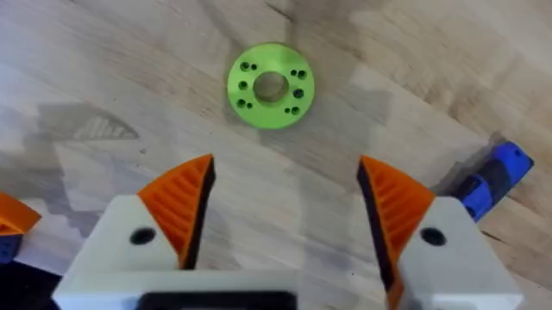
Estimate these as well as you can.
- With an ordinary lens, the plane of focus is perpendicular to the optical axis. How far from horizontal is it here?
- Roughly 26°
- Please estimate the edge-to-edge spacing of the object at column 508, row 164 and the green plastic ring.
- Roughly 0.21 metres
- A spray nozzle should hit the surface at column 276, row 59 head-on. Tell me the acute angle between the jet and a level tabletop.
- Roughly 85°
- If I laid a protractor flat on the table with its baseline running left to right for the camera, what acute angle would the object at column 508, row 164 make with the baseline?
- Roughly 53°
